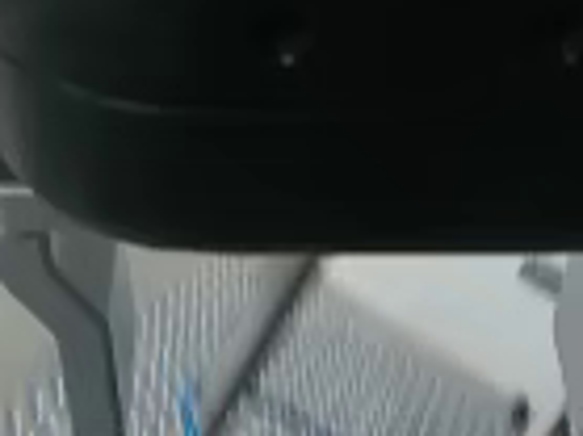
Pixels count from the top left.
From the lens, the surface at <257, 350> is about 30.8 centimetres away.
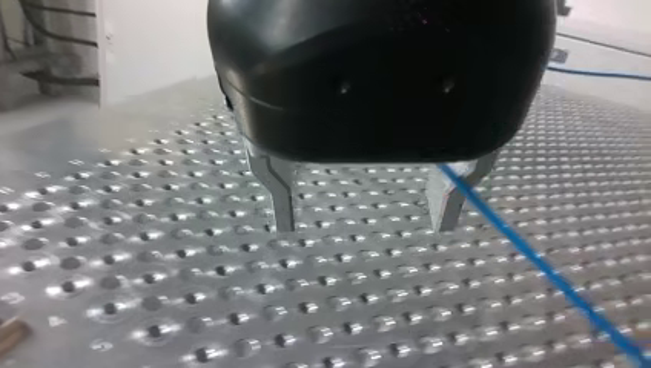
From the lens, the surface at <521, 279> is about 23.8 centimetres away.
